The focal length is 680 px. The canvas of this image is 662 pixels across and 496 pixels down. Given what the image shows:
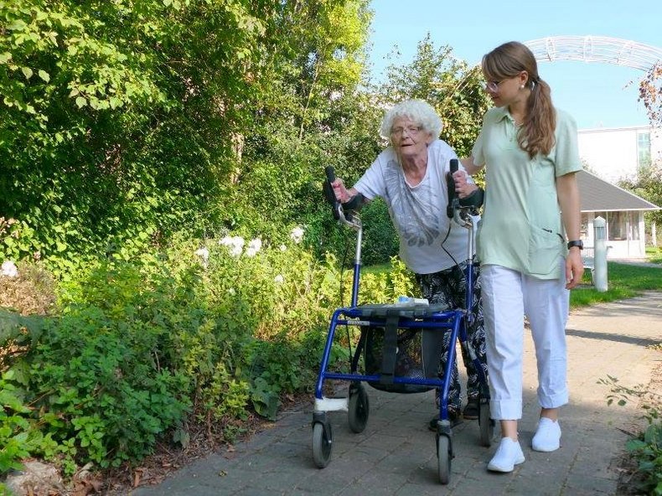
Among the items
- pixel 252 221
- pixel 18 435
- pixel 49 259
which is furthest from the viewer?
pixel 252 221

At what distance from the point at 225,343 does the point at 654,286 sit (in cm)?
1298

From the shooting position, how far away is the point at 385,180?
412 cm

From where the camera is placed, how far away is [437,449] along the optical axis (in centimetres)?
342

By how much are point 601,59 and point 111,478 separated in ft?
51.1

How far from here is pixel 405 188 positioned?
4.01m

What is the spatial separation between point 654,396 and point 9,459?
13.1 ft

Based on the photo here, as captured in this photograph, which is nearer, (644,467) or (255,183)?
(644,467)

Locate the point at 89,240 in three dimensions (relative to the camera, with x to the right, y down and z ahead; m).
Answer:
(-3.33, -0.10, 9.41)

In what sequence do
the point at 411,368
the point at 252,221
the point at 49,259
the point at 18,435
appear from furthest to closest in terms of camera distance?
the point at 252,221 → the point at 49,259 → the point at 411,368 → the point at 18,435

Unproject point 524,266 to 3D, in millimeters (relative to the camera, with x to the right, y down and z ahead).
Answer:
(996, 93, 3525)

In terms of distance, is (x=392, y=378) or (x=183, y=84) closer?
(x=392, y=378)

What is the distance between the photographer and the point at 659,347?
22.0 ft

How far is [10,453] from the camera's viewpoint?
2830 millimetres

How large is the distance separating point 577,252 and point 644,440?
0.97 meters

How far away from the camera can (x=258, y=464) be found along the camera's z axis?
3.57 metres

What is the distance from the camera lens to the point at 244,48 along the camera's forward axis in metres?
9.62

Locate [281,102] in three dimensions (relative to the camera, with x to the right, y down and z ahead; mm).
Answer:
(-1406, -4169, 19609)

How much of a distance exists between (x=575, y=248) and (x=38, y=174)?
23.5 ft

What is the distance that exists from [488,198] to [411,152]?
0.53 metres

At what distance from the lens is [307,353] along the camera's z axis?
16.7 ft

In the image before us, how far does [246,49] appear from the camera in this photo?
9602mm
